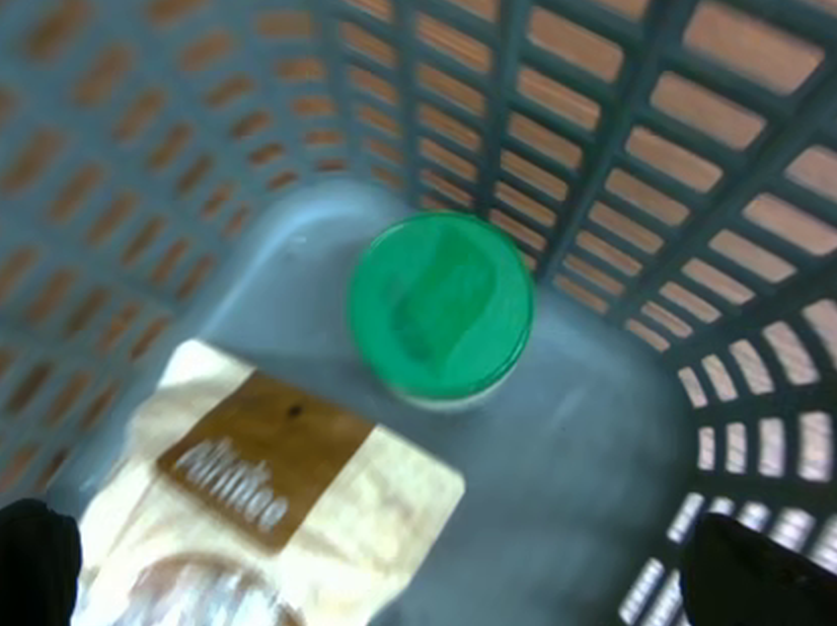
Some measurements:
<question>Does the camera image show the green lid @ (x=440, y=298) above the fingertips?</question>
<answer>yes</answer>
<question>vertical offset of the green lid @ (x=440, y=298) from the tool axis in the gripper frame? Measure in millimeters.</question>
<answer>22 down</answer>
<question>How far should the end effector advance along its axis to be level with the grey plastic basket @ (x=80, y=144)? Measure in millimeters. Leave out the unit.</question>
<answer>143</answer>
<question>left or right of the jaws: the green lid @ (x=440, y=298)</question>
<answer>right</answer>
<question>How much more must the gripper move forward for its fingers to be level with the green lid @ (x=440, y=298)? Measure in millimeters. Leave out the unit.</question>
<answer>128</answer>
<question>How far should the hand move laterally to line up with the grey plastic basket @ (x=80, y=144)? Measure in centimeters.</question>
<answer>9 to the left</answer>
